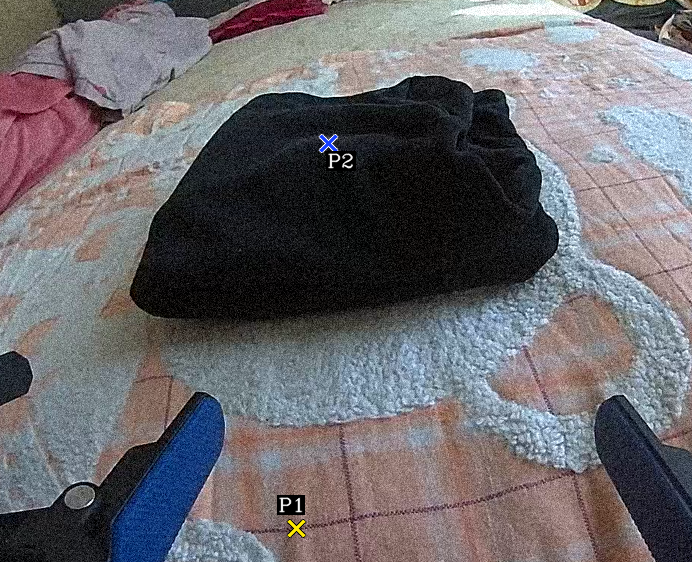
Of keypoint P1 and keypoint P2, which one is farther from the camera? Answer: It would be keypoint P2.
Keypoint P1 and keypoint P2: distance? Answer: About 172 mm apart.
